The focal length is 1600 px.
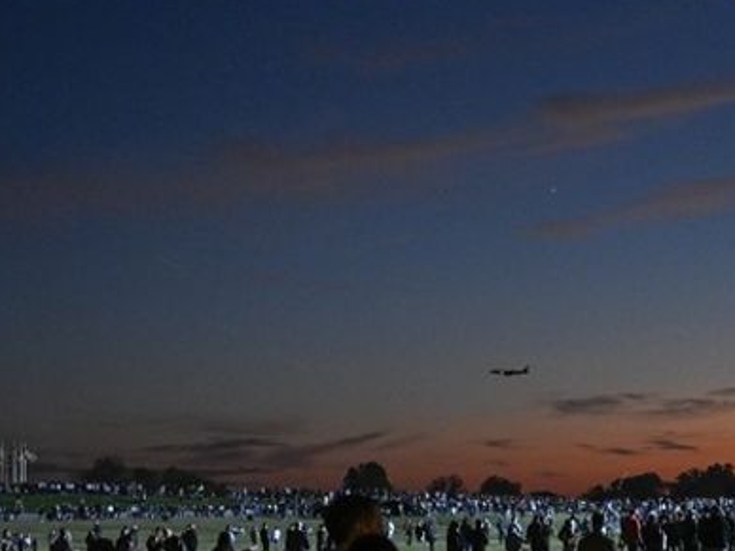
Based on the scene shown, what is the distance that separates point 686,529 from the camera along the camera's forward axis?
3805 cm

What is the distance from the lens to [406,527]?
7605 centimetres

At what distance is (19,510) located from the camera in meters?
77.2

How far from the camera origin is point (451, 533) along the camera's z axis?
3768cm

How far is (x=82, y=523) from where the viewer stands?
221ft
